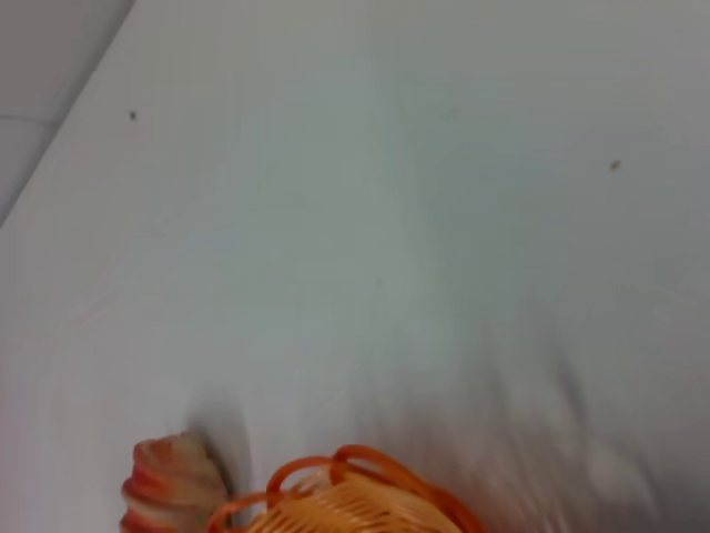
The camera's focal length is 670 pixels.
Query: Which is closest to the camera between the spot at (596, 225) and the spot at (430, 310)?
Result: spot at (596, 225)
Query: What distance is the spot at (394, 389) from the camera at in cm?
Result: 23.8
Query: Depth reading at the spot at (335, 281) in cm?
Result: 26.2
Query: Compute the depth of the spot at (14, 458) in camera coordinates. [cm]
Result: 59.3
Query: Hey, which is nearer the camera, the spot at (655, 474) or the spot at (271, 21)?
Result: spot at (655, 474)
Query: The spot at (271, 21) to the spot at (335, 281), how far in cm?
Result: 12.0
Query: For the log: distance between the spot at (14, 458) and the spot at (655, 474) in cm?
Result: 57.8
